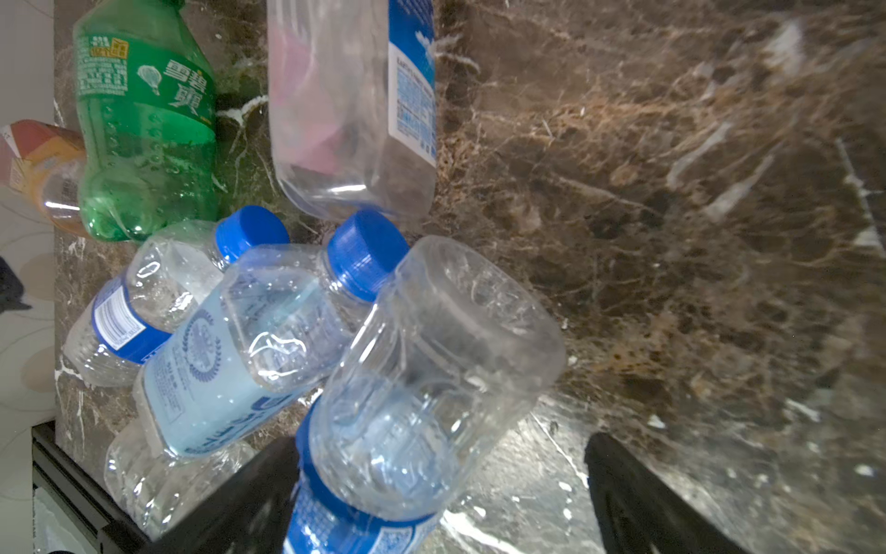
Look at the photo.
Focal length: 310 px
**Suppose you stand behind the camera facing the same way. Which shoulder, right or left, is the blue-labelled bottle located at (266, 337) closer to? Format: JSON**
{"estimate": "left"}

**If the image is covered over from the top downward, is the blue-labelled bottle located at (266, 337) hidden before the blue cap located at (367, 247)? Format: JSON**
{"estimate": "no"}

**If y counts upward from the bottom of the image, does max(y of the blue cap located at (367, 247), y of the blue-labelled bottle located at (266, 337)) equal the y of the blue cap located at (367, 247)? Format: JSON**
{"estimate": "yes"}

